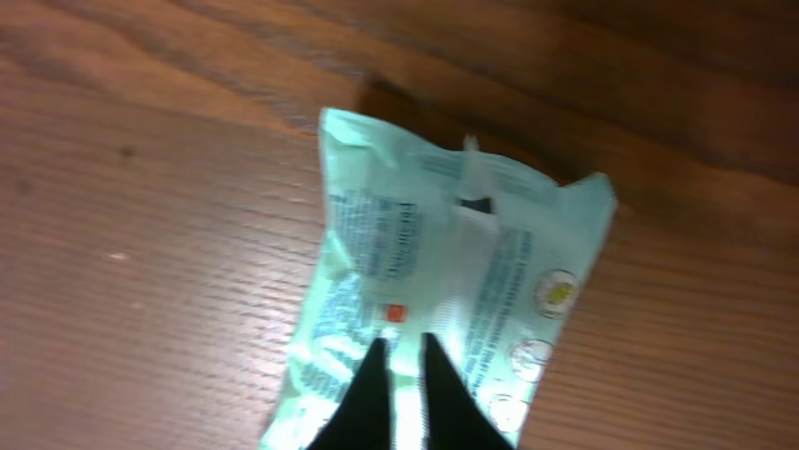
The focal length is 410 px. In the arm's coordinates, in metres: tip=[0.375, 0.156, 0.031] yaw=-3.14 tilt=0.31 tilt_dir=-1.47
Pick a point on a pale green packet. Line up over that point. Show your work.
Pale green packet: at (433, 266)
Going straight down, the gripper lands at: (398, 331)
Error right in the picture ≈ 0.010 m
Error up in the picture ≈ 0.019 m
Picture right, in the arm's axes = (cos(yaw), sin(yaw)) = (cos(-3.14), sin(-3.14)) = (-1.000, -0.002)
Picture up, in the arm's axes = (-sin(yaw), cos(yaw)) = (0.002, -1.000)
Move = error right × picture right + error up × picture up = 0.010 × (-1.000, -0.002) + 0.019 × (0.002, -1.000) = (-0.010, -0.019) m
Target = tip + move = (0.375, 0.156) + (-0.010, -0.019) = (0.365, 0.137) m
Distance to move = √((-0.010)² + (-0.019)²) = 0.021 m
Already lined up (within 0.02 m)? 0.021 ≥ 0.02, so no
